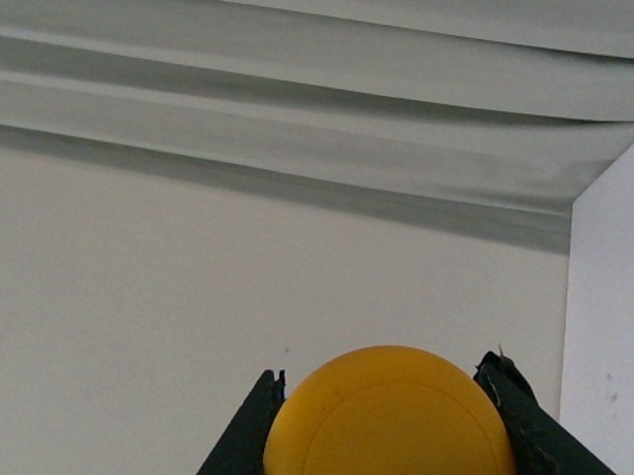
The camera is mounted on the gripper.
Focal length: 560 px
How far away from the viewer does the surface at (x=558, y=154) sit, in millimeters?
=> Roughly 747 millimeters.
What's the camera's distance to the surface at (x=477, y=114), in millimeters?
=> Roughly 697 millimeters.
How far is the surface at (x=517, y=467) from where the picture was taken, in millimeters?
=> Roughly 80 millimeters.
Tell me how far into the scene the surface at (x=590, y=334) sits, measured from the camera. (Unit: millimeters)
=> Roughly 756 millimeters.
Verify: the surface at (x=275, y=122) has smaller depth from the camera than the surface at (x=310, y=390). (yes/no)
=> No.
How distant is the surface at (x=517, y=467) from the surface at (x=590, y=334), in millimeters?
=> Roughly 766 millimeters.
